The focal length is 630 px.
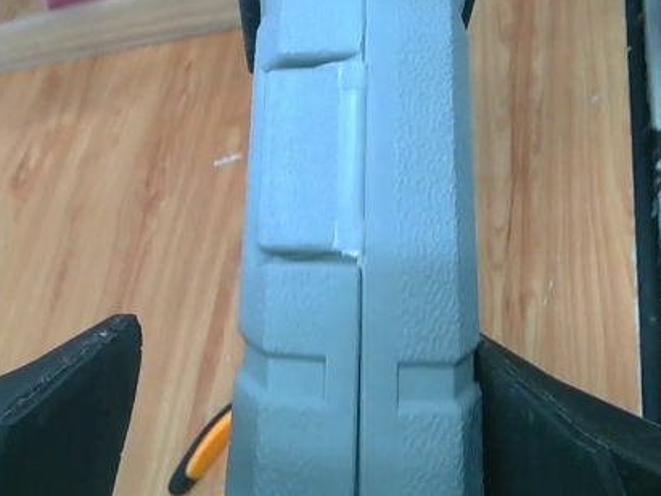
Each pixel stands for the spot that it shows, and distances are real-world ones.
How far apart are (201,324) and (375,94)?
1.147ft

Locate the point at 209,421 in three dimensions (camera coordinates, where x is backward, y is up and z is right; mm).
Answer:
(-411, -115, -80)

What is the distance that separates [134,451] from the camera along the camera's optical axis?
1.390 ft

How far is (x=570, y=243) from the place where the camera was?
36.9cm

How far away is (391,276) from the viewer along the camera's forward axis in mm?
117

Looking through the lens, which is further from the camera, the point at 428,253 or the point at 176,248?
the point at 176,248

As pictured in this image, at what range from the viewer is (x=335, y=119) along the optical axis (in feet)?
0.409

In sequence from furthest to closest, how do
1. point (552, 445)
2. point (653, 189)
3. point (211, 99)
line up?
point (211, 99)
point (653, 189)
point (552, 445)

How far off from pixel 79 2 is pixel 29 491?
66.7 centimetres

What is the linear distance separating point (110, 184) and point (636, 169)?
0.422 meters

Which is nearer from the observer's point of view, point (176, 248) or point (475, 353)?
point (475, 353)

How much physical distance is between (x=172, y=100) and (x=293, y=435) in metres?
0.517

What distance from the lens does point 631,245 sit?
356mm

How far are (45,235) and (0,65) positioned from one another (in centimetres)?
29.4

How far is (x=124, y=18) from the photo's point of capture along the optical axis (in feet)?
2.000

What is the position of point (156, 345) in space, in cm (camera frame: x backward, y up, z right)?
(-45.7, -7.2, -12.9)

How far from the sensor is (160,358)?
0.450 meters

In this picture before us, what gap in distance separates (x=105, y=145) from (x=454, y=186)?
0.530m

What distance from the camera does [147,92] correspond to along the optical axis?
598 millimetres

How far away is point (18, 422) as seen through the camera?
0.083 meters

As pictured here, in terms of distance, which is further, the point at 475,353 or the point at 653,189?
the point at 653,189

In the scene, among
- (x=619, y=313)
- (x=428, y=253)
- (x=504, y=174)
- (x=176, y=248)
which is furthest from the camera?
(x=176, y=248)

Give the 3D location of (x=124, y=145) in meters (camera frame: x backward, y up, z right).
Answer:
(-0.577, 0.095, -0.192)
